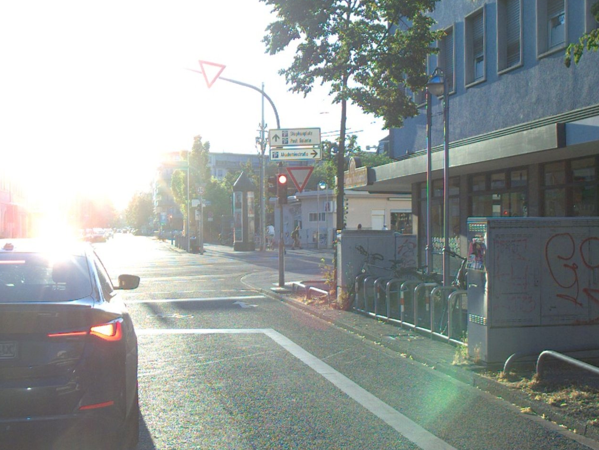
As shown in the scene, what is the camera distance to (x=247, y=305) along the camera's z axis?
16641 millimetres

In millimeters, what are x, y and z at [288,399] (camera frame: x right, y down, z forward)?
(-104, 1576, 7246)

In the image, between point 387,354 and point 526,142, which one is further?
point 526,142

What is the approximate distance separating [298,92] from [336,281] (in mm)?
4017

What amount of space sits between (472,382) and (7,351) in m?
5.38

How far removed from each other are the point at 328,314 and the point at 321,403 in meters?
7.18

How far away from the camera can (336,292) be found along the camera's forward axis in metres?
17.0

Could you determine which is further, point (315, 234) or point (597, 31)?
point (315, 234)

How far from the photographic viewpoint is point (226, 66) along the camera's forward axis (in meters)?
21.6

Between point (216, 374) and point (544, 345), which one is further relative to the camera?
point (544, 345)

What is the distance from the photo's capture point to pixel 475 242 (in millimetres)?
9298

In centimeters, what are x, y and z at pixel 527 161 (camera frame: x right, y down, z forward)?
(478, -128, 1647)

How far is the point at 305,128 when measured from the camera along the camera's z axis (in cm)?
2210

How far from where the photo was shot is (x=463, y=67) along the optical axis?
68.8 ft

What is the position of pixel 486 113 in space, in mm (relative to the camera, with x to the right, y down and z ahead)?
(4699, -2670, 19712)

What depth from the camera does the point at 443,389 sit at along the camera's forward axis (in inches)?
309

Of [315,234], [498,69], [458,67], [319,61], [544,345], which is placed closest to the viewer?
[544,345]

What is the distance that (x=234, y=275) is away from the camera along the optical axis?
27052 mm

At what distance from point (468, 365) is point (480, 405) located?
5.36 ft

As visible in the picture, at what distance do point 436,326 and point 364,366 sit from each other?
86.3 inches

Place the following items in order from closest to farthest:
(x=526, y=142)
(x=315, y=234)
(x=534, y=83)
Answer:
1. (x=526, y=142)
2. (x=534, y=83)
3. (x=315, y=234)

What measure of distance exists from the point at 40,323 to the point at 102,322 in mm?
369

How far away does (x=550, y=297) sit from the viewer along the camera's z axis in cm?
911
